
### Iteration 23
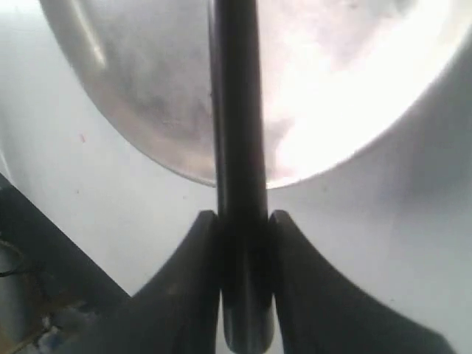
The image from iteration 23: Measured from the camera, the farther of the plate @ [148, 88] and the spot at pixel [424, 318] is the plate @ [148, 88].
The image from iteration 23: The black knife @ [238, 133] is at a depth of 109 mm.

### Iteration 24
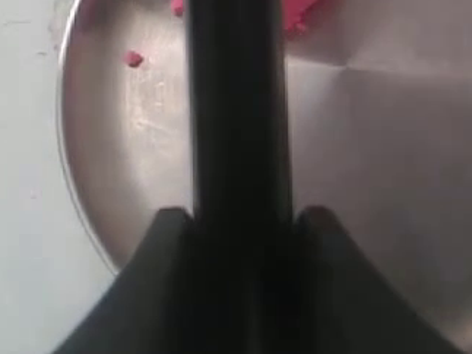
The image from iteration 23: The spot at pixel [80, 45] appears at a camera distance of 250 mm.
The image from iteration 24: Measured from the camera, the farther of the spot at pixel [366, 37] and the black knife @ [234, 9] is the spot at pixel [366, 37].
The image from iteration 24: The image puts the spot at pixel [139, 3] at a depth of 366 mm.
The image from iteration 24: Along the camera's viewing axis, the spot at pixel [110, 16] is 366 mm out.
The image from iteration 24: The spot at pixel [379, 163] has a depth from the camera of 304 mm.
